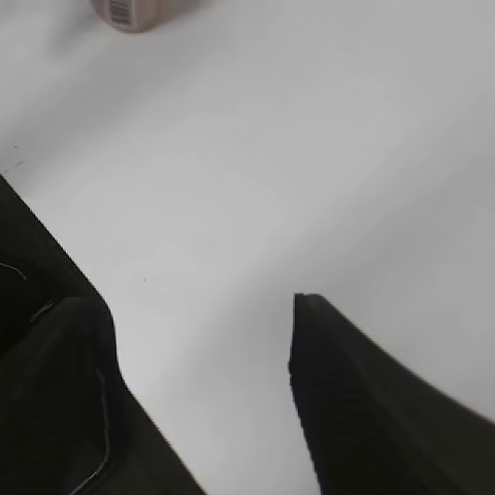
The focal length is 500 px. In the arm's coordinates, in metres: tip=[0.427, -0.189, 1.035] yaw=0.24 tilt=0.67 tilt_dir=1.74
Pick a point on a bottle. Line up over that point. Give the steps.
Bottle: at (129, 15)
Where the gripper would land: (168, 346)
Gap right in the image ≈ -0.034 m
Gap up in the image ≈ 0.279 m
Image right, in the arm's axes = (cos(yaw), sin(yaw)) = (cos(0.24), sin(0.24)) = (0.971, 0.238)
Image up, in the arm's axes = (-sin(yaw), cos(yaw)) = (-0.238, 0.971)
Move = gap right * image right + gap up * image up = -0.034 * (0.971, 0.238) + 0.279 * (-0.238, 0.971) = (-0.099, 0.263) m
New position = tip + move = (0.427, -0.189) + (-0.099, 0.263) = (0.328, 0.074) m
Distance to move = sqrt((-0.099)^2 + 0.263^2) = 0.281 m
Already lined up (within 0.02 m)? 0.281 >= 0.02, so no
